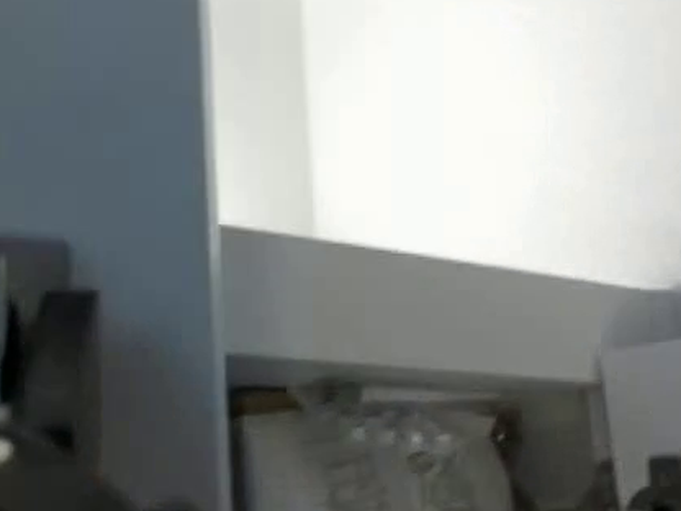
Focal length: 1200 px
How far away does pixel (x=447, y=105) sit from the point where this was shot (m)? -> ~0.913 m.
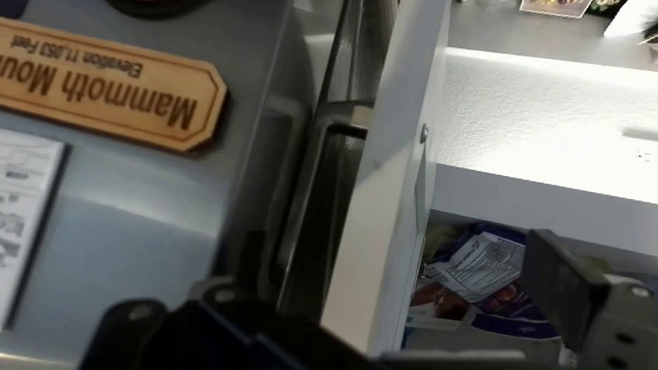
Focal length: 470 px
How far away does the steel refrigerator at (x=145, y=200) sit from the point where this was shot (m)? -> ~0.153 m.
